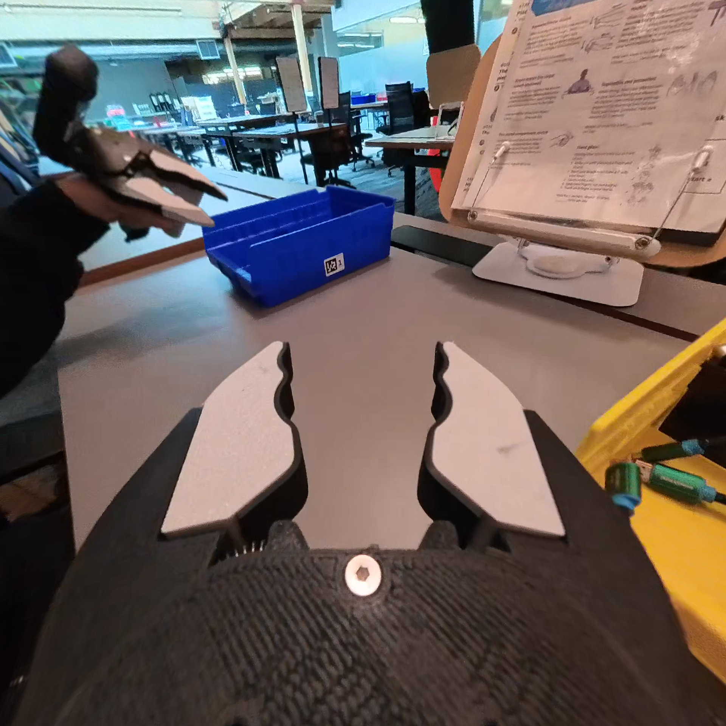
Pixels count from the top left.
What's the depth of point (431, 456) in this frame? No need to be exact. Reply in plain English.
Looks like 0.08 m.
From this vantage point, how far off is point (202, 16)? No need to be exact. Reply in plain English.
4.90 m, roughly.
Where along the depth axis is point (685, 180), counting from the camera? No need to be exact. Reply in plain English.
The camera is 0.30 m from point (685, 180).
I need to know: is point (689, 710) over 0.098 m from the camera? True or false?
false
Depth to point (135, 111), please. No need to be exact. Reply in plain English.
Its depth is about 4.95 m.
